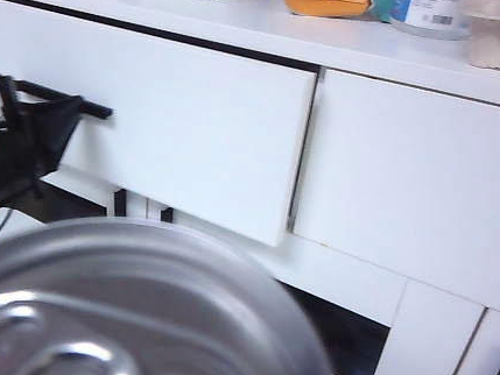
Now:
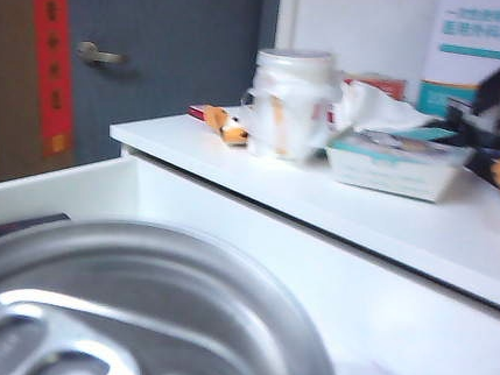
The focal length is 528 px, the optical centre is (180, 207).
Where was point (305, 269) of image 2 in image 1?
[128, 69]
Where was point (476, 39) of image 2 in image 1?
out of view
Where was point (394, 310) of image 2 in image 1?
[200, 85]
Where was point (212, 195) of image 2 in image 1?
[35, 16]
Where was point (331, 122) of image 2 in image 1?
out of view
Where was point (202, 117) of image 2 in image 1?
out of view
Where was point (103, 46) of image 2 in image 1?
out of view
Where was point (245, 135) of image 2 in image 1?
out of view
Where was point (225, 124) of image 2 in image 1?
out of view
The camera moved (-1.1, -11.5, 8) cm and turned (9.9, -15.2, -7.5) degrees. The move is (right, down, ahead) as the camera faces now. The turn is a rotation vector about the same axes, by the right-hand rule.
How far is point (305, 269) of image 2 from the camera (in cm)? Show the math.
Match in image 1: (128, 69)
Lens distortion: small
Without the rotation = (128, 69) rotated by (-9.9, 15.2, 7.5) degrees = (281, 166)
Shift in y = 166 - 269 = -103 px
Pixels from centre = 166 - 207 = -41 px
Depth = (focal length * move down - pixels from centre * move ahead) / shift = (528 * (-11.5) - (-41) * 8) / (-103) = (-6072 - (-328)) / (-103) = -5744 / (-103) = 55.8 cm
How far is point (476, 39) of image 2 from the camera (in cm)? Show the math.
Match in image 1: out of view, so can't triangulate
Depth: about 82.1 cm
